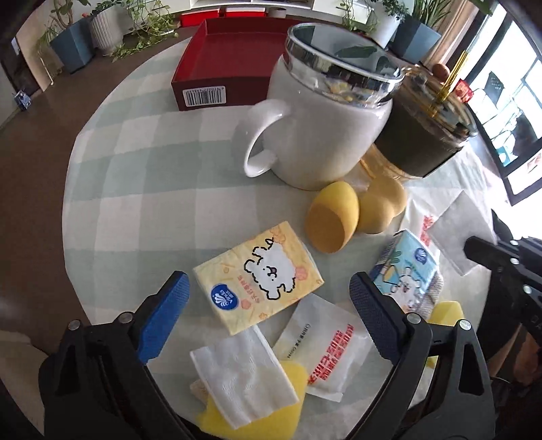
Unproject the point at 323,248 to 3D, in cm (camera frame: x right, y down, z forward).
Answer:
(4.1, 2.5, 15.4)

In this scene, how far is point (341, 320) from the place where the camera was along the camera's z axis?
0.147 meters

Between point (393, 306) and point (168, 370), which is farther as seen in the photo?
point (168, 370)

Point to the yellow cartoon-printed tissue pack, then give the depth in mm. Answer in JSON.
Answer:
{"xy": [258, 276], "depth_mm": 128}

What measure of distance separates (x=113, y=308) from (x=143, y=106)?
230mm

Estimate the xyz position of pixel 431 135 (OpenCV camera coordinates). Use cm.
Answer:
(11.4, -5.7, 10.6)

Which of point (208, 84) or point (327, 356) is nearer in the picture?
point (327, 356)

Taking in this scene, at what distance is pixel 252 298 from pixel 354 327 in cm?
9.3

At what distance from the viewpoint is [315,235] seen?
154mm

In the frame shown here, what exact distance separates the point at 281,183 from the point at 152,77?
0.258 meters

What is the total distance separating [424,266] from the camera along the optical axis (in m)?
0.140

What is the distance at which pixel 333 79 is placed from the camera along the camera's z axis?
0.082 metres

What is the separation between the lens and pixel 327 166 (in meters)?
0.139

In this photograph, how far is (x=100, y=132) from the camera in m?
0.183

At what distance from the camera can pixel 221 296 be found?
0.121 metres

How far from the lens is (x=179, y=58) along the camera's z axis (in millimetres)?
243

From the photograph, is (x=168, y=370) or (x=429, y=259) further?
(x=429, y=259)

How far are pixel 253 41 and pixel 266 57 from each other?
0.071 meters
